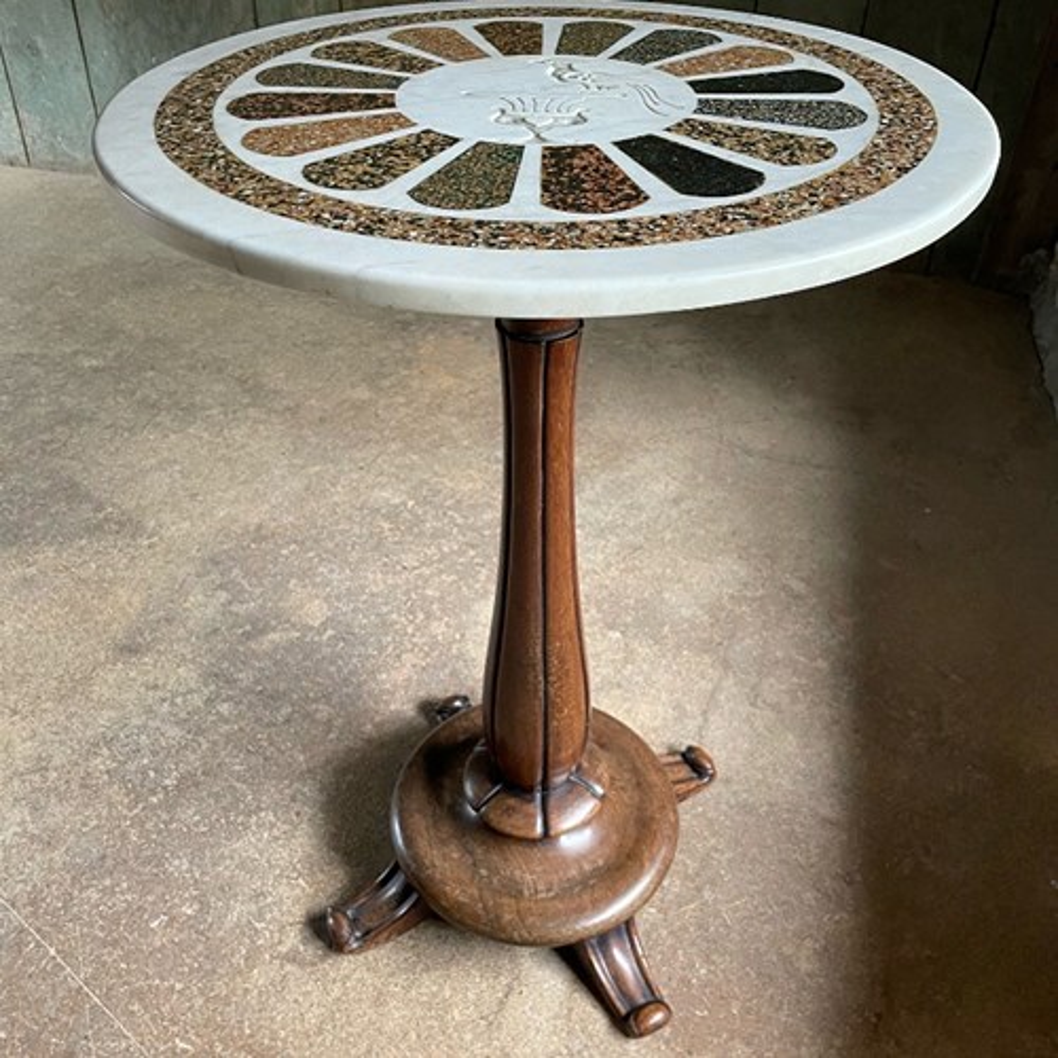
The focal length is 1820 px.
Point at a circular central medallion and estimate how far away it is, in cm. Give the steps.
Location: (546, 100)
Edge pixels: (396, 100), (697, 100)
Span in the image = 697 - 396 = 301 px
Physical span ≈ 24.6 cm
Depth = focal length * physical span / span in the image = 1820 * 24.6 / 301 = 148.7 cm
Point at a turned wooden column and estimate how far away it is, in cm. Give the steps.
Location: (538, 604)
Edge pixels: (534, 836), (538, 320)
Span in the image = sqrt((538 - 534)^2 + (836 - 320)^2) = 516 px
Physical span ≈ 43.3 cm
Depth = focal length * physical span / span in the image = 1820 * 43.3 / 516 = 152.7 cm
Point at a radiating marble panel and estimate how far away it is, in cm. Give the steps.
Location: (788, 113)
Edge pixels: (697, 106), (866, 117)
Span in the image = sqrt((866 - 697)^2 + (117 - 106)^2) = 169 px
Physical span ≈ 13.6 cm
Depth = focal length * physical span / span in the image = 1820 * 13.6 / 169 = 146.5 cm
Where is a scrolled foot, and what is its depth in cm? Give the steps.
Location: (623, 980)
Edge pixels: (597, 938), (654, 1031)
Span in the image = sqrt((654 - 597)^2 + (1031 - 938)^2) = 109 px
Physical span ≈ 9.5 cm
Depth = focal length * physical span / span in the image = 1820 * 9.5 / 109 = 158.6 cm
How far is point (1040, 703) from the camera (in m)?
1.88
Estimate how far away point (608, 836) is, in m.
1.61
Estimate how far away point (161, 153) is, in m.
1.38
